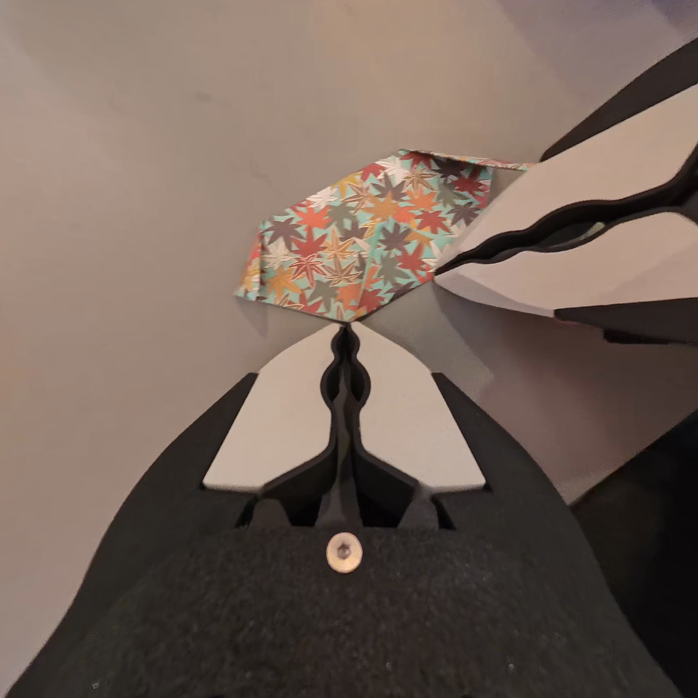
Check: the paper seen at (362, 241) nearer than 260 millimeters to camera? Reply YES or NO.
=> YES.
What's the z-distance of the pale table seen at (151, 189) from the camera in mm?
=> The range from the camera to the pale table seen at (151, 189) is 150 millimeters.
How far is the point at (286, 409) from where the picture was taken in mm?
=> The distance from the camera to the point at (286, 409) comes out to 82 millimeters.
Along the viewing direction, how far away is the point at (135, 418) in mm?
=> In this image, the depth of the point at (135, 418) is roughly 135 millimeters.
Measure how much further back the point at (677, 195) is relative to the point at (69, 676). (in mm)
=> Relative to the point at (69, 676), the point at (677, 195) is further back by 55 millimeters.
